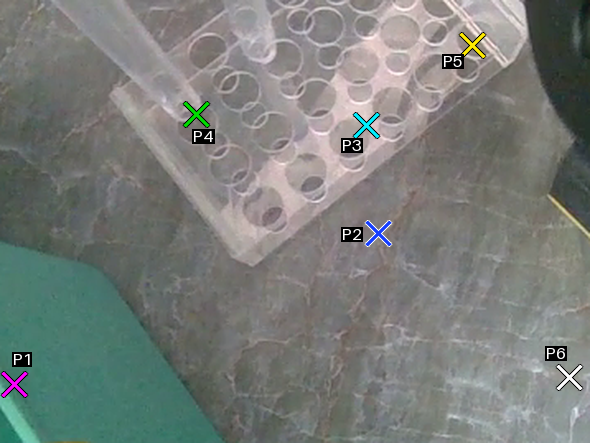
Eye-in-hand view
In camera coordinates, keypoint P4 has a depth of 250 mm.
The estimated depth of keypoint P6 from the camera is 235 mm.
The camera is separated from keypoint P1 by 133 mm.
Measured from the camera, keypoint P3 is 251 mm away.
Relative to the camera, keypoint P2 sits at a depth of 251 mm.
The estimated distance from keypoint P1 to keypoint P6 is 190 mm.
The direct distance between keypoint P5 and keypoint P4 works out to 107 mm.
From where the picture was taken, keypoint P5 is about 239 mm away.
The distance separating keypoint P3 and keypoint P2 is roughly 42 mm.
